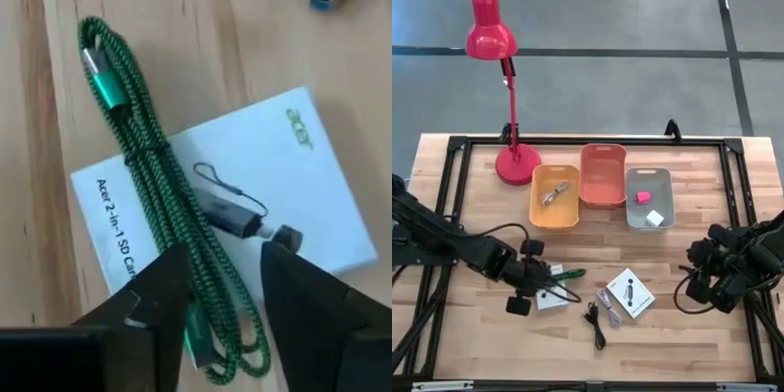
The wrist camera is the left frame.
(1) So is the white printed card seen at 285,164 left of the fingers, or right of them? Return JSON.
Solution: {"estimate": "right"}
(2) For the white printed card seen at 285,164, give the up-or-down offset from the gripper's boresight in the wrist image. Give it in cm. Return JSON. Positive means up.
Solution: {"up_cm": 1.7}
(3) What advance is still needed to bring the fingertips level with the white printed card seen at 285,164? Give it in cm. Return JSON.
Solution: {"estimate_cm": 5.6}
